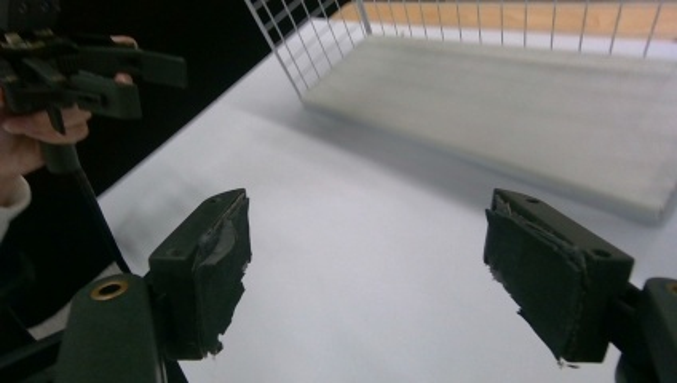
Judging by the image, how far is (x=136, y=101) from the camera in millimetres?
231

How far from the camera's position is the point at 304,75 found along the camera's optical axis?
0.533m

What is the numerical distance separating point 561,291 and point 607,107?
0.295 m

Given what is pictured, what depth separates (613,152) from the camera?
26.0cm

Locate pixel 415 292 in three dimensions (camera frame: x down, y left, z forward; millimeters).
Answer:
(78, -60, 266)

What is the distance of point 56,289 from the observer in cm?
118.9

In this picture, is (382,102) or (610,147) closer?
(610,147)

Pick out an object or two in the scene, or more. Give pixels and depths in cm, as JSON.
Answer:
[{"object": "white slab", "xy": [518, 104], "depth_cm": 32.3}]

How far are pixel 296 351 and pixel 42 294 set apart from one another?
4.395 ft

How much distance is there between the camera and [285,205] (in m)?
0.378

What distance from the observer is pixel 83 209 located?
112.4 centimetres

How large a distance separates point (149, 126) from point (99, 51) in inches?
37.70

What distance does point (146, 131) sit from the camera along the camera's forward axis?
1.132 metres

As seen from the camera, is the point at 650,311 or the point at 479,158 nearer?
the point at 650,311

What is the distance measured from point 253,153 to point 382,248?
239mm

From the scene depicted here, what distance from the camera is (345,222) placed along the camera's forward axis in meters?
0.333

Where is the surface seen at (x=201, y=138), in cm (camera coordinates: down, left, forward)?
(-8.2, 20.9, 53.3)

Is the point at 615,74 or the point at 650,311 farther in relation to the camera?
the point at 615,74
